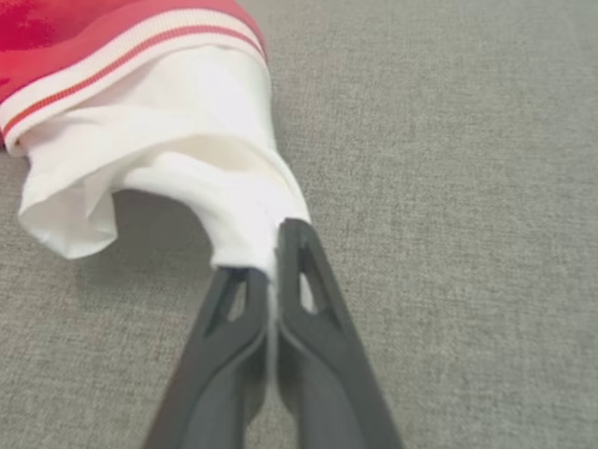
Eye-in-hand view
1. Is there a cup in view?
No, there's no cup.
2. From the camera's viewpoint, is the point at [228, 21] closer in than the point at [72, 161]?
no
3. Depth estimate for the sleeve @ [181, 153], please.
11.8 centimeters
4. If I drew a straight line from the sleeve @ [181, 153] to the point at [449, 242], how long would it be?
8.5 centimeters
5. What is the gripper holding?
It is gripping the edge of the white fabric.
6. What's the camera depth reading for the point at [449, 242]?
16.9 centimeters
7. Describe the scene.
A dark gripper reaches in from the bottom of the view over a grey, woven-looking surface. At the upper left lies a red and white piece of fabric with a ribbed, striped band. Part of the white fabric is pulled up toward the gripper's tips.
